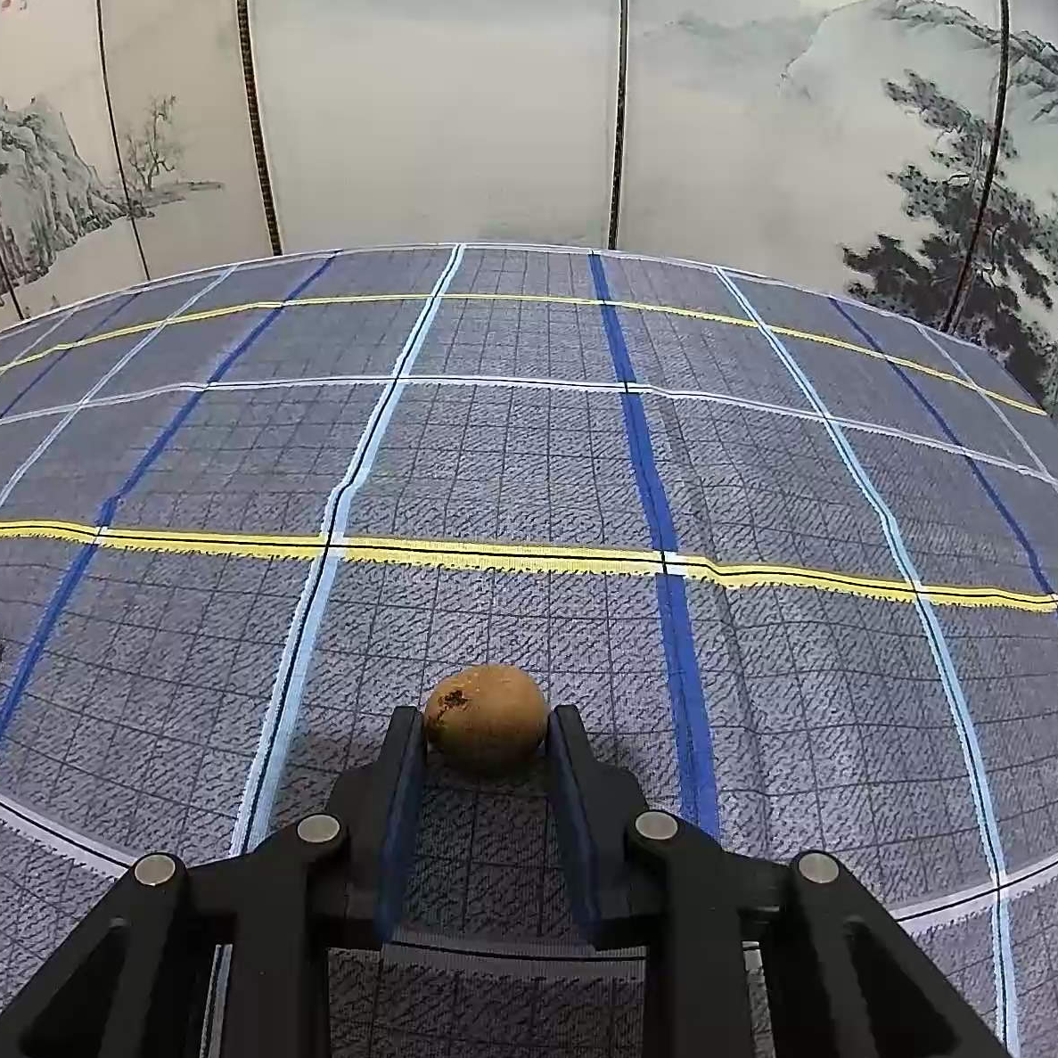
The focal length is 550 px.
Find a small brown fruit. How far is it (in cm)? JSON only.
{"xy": [485, 716], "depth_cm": 11.0}
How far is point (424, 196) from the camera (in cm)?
61.8
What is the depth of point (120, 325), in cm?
34.1
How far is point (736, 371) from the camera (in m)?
0.246
